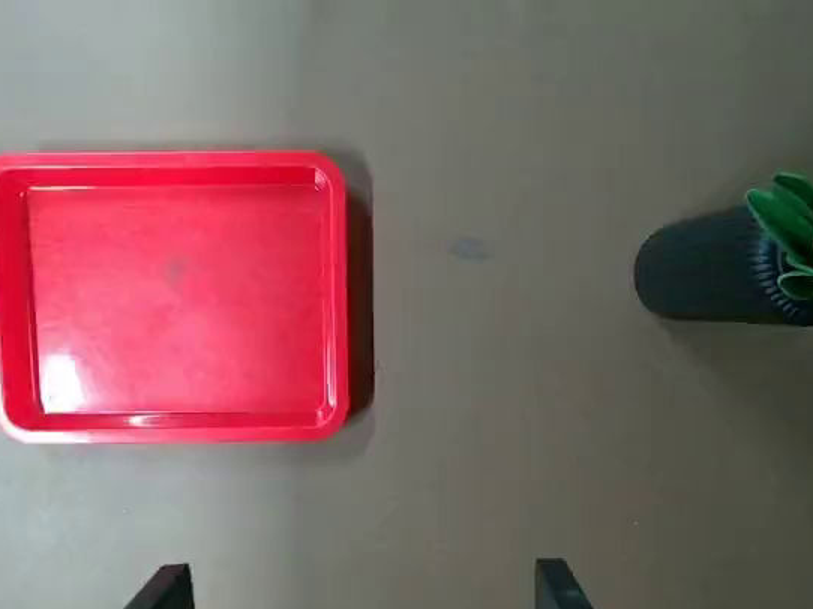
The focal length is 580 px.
Is the gripper going to be short of the black vase @ (710, 266) even after moving 13 centimeters in the direction it points?
Answer:
yes
Whether the black vase @ (710, 266) is to the gripper's right.
Answer:
yes
In the wrist-mounted camera's picture, how far above or below the tool's aim does the black vase @ (710, 266) appear?
Answer:
Offset is 9.4 centimeters up.
